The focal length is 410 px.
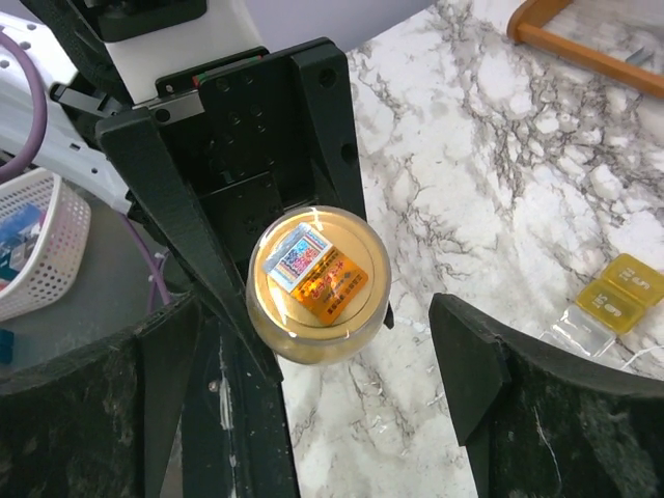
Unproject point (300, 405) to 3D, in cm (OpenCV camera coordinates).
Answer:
(-3.3, 15.2, 40.1)

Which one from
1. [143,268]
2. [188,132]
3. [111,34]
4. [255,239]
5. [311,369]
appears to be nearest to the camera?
[111,34]

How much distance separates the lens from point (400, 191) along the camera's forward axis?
46.7 centimetres

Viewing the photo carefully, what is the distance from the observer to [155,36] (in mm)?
155

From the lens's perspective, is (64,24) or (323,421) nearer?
(64,24)

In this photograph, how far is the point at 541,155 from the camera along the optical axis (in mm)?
416

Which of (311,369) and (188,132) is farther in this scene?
(311,369)

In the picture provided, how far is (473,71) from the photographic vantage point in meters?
0.503

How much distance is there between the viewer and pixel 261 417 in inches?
16.25

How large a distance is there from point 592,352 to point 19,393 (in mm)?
351

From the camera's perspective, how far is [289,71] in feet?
0.561

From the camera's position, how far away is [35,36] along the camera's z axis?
0.276 m

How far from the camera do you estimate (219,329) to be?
479 millimetres

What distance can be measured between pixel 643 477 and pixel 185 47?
185 millimetres

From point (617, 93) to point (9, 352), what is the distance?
2.865 ft

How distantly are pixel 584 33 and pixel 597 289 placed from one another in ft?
1.057

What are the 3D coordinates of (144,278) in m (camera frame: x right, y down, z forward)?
(-0.268, 0.039, 0.575)
